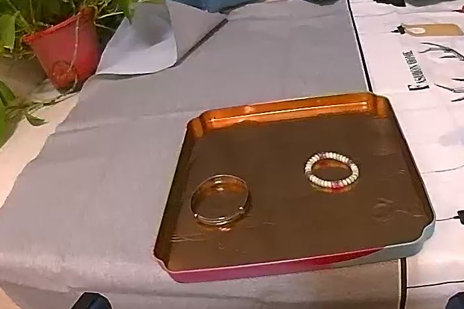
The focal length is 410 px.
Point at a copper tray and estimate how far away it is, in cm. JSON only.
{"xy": [297, 225], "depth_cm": 37.8}
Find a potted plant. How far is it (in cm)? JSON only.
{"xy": [56, 3], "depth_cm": 62.5}
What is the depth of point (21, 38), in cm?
62.2
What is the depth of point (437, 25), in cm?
68.7
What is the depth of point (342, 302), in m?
0.346
